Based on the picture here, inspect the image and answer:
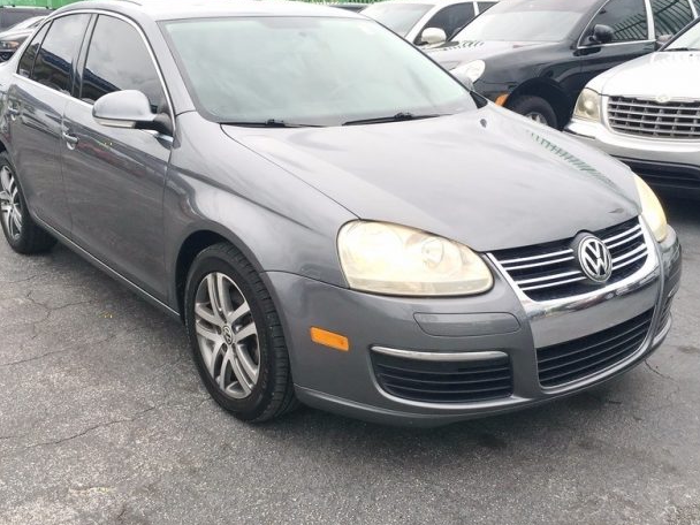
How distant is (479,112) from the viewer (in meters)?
3.82

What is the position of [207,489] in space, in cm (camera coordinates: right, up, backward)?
(-47, -76, -266)

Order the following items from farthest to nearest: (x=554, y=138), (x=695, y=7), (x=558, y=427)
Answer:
(x=695, y=7)
(x=554, y=138)
(x=558, y=427)

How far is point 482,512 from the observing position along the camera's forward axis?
101 inches

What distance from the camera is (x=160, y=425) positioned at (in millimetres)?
3074

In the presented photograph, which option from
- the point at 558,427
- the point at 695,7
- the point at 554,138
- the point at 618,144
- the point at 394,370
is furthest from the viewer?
the point at 695,7

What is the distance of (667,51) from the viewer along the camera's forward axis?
262 inches

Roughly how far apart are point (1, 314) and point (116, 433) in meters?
1.55

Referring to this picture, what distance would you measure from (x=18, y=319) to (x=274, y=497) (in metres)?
2.15

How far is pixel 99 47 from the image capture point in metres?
3.99

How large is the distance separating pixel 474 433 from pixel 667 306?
0.90 meters

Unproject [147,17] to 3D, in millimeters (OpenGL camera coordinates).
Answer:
(-942, 1140, -3709)

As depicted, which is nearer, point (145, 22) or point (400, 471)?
point (400, 471)

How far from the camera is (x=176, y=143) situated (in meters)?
3.21

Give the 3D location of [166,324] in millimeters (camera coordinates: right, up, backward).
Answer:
(-929, -311, -4034)

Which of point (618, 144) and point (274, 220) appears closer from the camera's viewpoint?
point (274, 220)

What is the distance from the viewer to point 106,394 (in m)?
3.32

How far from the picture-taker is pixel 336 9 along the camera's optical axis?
4402 millimetres

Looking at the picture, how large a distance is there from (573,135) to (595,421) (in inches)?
137

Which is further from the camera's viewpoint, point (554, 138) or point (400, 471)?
point (554, 138)

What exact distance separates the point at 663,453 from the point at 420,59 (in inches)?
90.8

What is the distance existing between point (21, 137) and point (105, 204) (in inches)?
49.4

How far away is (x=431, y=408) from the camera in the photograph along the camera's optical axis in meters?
2.61
